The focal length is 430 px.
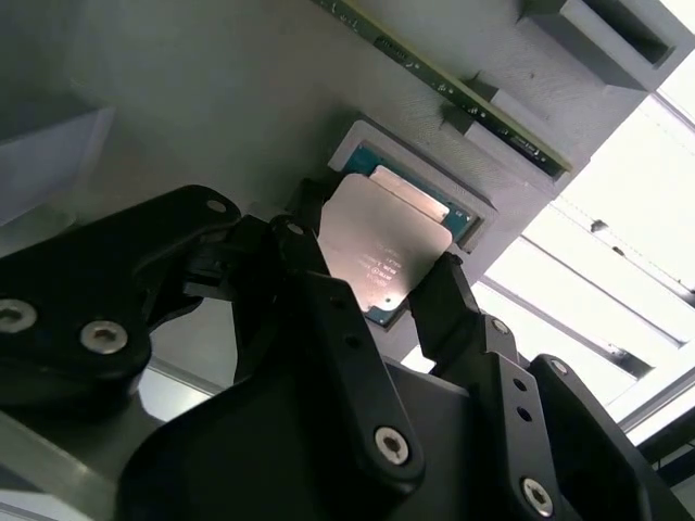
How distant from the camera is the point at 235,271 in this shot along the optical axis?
10.7 centimetres

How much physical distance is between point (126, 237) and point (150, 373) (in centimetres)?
14.0

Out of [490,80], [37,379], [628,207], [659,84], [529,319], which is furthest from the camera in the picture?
[529,319]

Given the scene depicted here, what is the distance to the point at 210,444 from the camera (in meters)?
0.059

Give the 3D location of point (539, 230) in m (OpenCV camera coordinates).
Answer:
(0.075, -0.011, 0.166)

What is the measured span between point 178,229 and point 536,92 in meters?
0.115

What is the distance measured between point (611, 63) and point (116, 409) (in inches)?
5.40

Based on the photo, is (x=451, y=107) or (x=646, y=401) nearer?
(x=451, y=107)

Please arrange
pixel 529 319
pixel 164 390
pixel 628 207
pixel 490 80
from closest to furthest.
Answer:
pixel 490 80 < pixel 628 207 < pixel 529 319 < pixel 164 390

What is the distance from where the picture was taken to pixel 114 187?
0.497 ft

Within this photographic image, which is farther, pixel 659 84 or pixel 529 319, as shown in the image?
pixel 529 319

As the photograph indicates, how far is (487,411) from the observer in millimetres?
83

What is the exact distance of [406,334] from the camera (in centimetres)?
17.9

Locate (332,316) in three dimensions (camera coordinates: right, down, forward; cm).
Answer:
(-0.2, 1.1, 8.2)

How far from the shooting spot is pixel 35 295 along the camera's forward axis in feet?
0.206

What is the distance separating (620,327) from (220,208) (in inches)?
7.02

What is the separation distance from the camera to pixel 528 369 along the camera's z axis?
0.112m

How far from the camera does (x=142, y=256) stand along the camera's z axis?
0.080 m

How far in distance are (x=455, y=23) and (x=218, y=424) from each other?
0.408ft

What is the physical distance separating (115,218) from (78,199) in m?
0.085

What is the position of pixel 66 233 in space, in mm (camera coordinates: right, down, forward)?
(-50, -4, 77)

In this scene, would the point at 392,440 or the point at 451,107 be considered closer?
the point at 392,440

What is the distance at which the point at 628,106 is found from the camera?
136 millimetres
